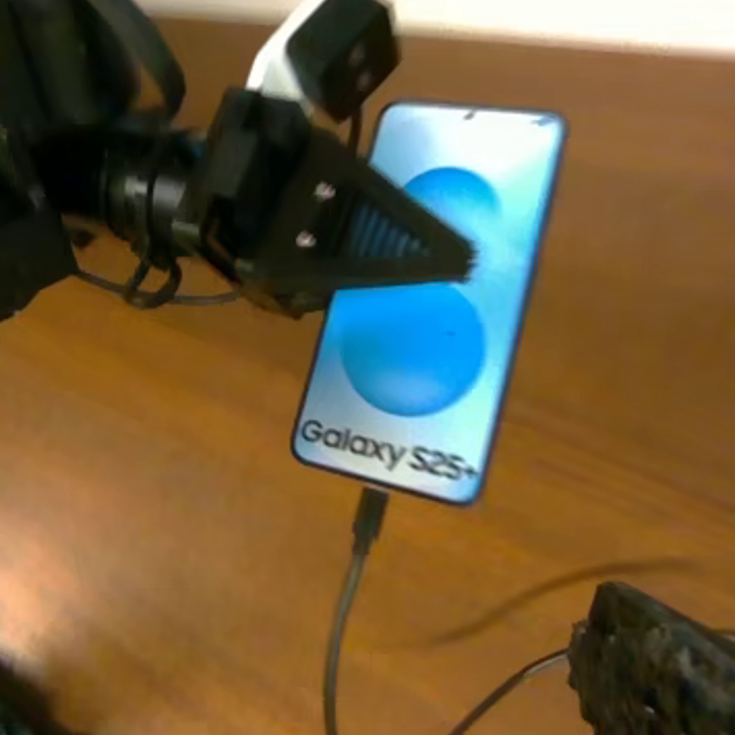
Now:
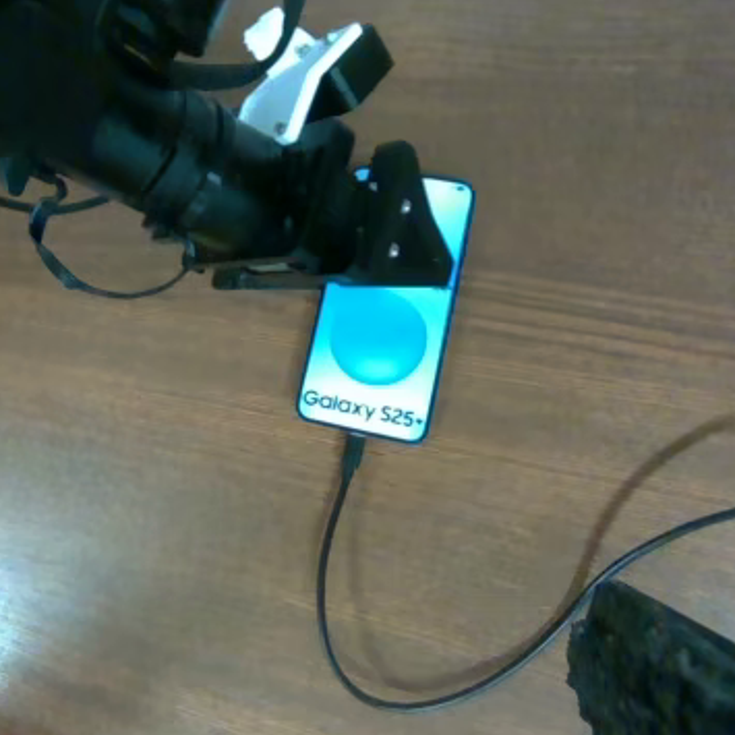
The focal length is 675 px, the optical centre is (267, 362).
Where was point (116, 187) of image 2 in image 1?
moved
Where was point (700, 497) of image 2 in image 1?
hidden
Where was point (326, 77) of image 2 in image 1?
moved
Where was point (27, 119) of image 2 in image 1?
moved
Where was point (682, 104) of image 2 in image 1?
out of view
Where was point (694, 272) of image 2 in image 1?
out of view
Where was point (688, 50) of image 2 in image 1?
out of view
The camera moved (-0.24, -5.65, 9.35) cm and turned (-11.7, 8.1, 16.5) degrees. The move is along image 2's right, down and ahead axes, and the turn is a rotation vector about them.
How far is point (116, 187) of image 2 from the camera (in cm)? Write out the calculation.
Same point in image 1: it moved, so can't triangulate
Estimated depth ≈ 26.3 cm
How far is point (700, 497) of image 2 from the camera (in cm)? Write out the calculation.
Same point in image 1: hidden, so can't triangulate
Estimated depth ≈ 33.8 cm
